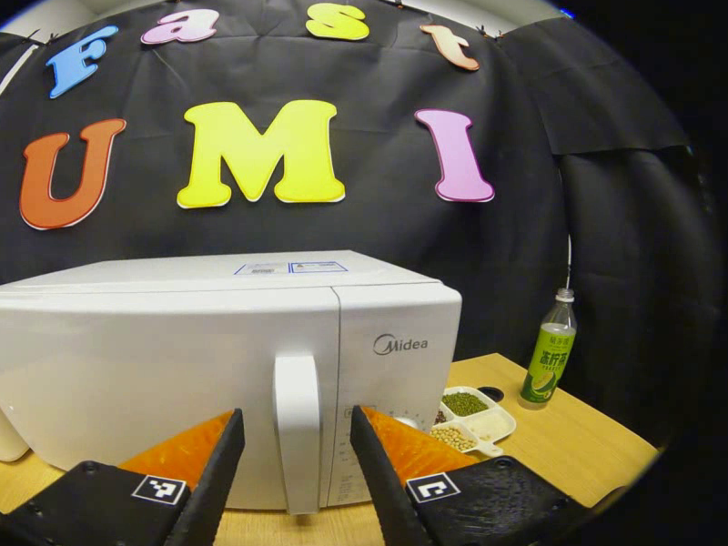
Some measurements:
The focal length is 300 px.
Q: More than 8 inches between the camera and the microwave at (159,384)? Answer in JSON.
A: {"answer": false}
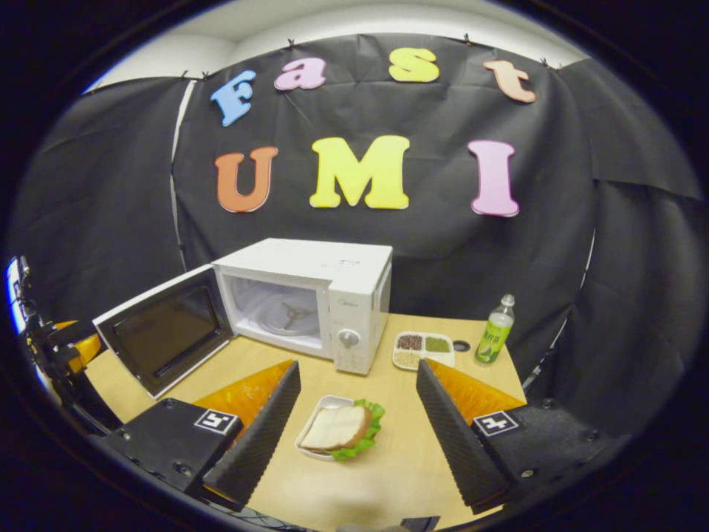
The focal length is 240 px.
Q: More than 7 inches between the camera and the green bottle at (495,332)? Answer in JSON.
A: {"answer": true}
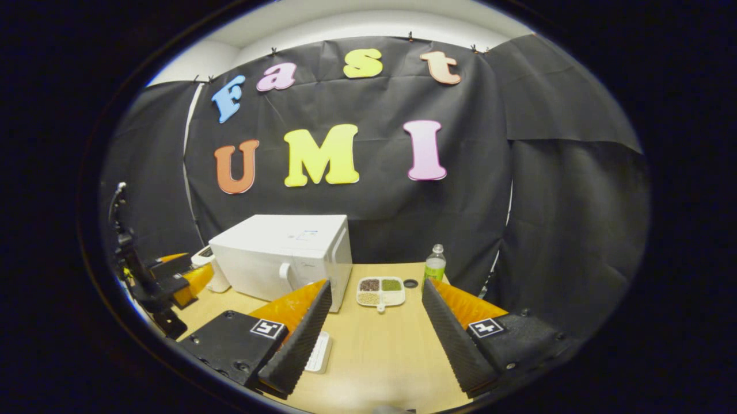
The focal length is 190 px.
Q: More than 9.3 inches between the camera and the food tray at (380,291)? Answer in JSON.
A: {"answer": true}
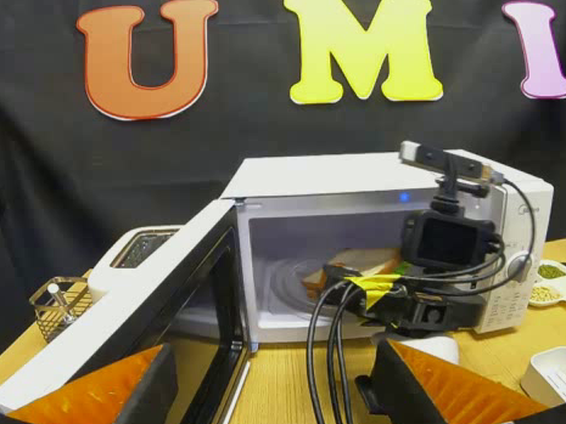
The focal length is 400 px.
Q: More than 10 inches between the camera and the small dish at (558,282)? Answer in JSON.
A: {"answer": true}
